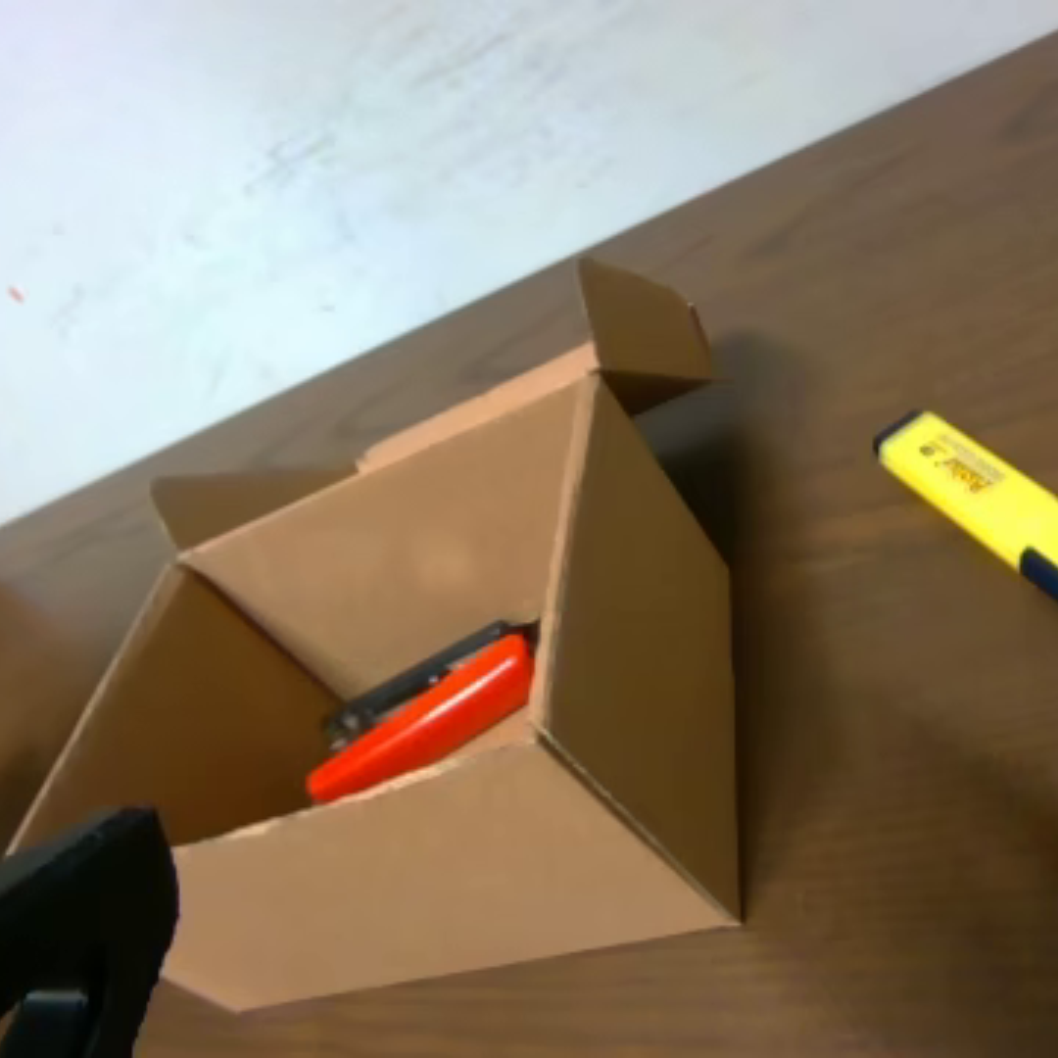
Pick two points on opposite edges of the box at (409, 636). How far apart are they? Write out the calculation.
Actual size ≈ 21.5 cm
Opposite edges: (96, 692), (724, 581)
Size in pixels = sqrt((724 - 96)^2 + (692 - 581)^2) = 638 px
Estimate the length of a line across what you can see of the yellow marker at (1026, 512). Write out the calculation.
Actual size ≈ 2.4 cm
Opposite edges: (998, 554), (1043, 489)
Size in pixels = sqrt((1043 - 998)^2 + (554 - 489)^2) = 79 px
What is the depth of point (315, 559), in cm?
36.2
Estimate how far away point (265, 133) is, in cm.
61.1
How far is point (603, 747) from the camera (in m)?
0.219
